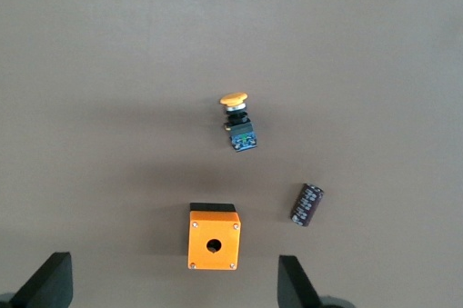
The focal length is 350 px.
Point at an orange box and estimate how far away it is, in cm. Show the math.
Position in the image: (215, 237)
Edge pixels: (213, 270), (215, 206)
Size in pixels = √((215 - 213)² + (270 - 206)²) = 64 px
Physical size ≈ 9.2 cm
Depth = focal length · physical size / size in pixels = 350 · 9.2 / 64 = 50.3 cm
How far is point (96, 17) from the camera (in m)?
0.483
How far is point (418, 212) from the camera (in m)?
0.575
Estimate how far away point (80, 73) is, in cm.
49.9
